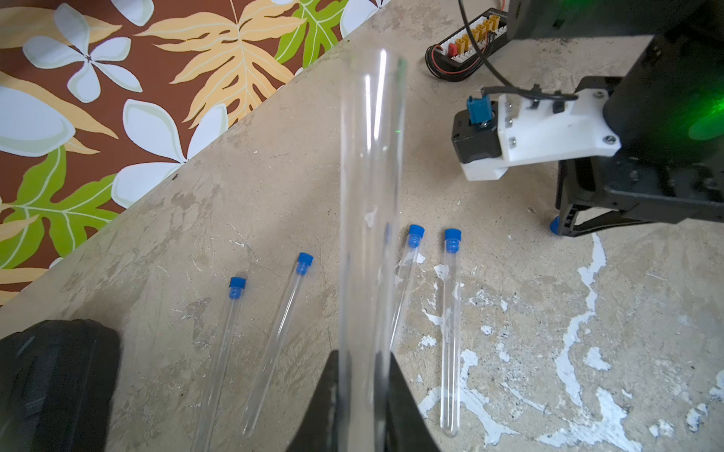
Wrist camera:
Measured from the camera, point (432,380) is 213 mm away.
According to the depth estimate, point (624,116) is 145 mm from the camera.
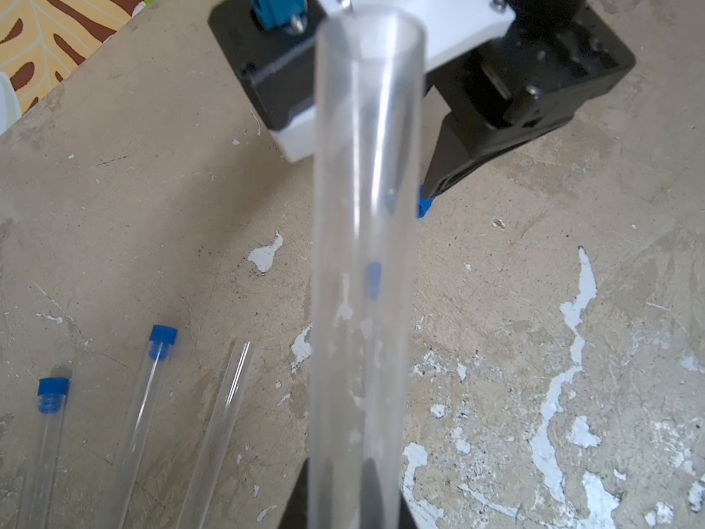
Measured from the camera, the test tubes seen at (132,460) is 226 mm away.
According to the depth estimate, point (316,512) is 64 mm from the camera.
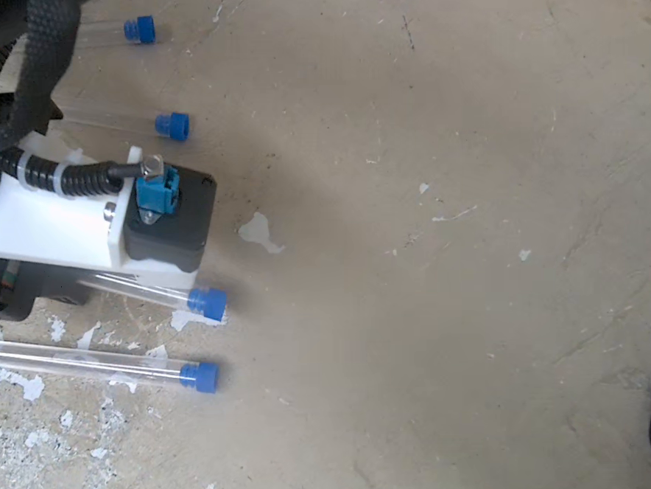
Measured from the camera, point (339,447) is 272 mm away.
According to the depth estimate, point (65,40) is 129 mm from the camera.
